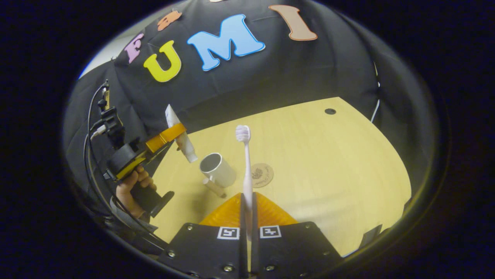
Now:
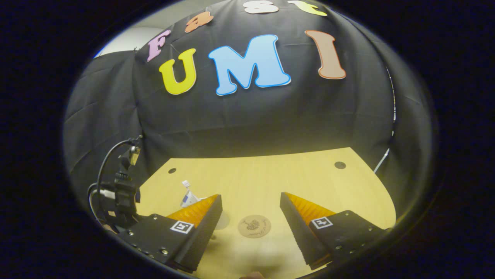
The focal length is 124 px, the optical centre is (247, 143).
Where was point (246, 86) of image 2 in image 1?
[227, 58]
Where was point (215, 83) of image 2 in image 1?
[199, 62]
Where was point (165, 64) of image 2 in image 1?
[149, 60]
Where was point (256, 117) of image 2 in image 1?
[243, 82]
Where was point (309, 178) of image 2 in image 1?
[302, 126]
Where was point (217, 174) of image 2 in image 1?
[220, 138]
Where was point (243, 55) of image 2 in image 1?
[218, 35]
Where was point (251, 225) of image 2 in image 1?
[256, 174]
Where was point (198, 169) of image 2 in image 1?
[202, 139]
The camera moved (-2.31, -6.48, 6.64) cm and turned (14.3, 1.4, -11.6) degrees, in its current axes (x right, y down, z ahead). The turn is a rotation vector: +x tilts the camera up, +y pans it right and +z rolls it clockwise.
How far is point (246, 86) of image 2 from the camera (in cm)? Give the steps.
In image 1: (227, 58)
Lens distortion: too large to triangulate
Depth ≈ 51.5 cm
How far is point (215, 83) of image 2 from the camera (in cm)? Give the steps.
In image 1: (199, 62)
Lens distortion: too large to triangulate
Depth ≈ 53.7 cm
